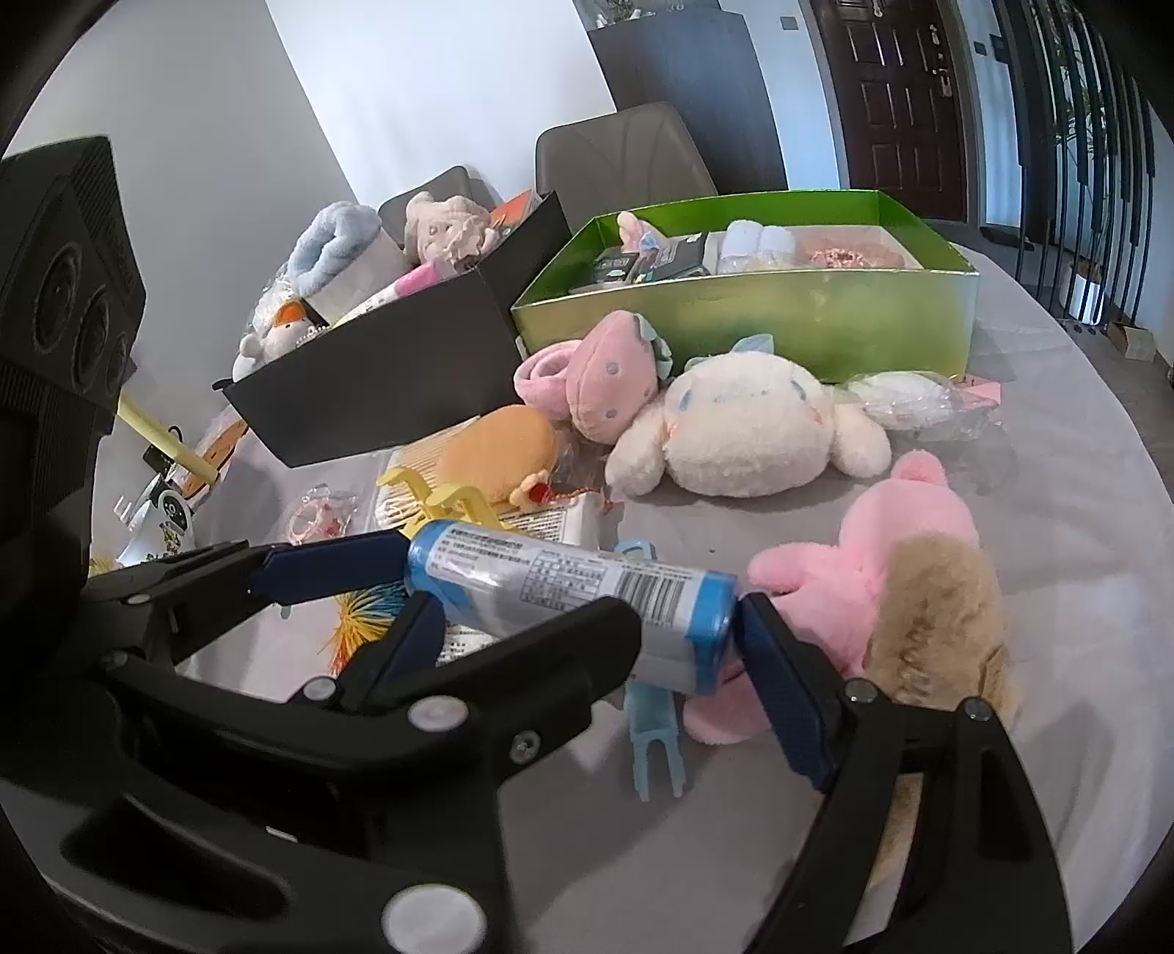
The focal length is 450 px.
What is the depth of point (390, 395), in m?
0.295
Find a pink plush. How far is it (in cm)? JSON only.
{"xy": [613, 365], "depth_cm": 20.4}
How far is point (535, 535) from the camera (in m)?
0.193
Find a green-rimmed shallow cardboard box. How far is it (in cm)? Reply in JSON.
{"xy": [845, 323], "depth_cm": 19.3}
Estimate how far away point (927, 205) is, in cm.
181.0
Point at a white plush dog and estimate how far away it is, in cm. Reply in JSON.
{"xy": [748, 422], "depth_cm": 17.7}
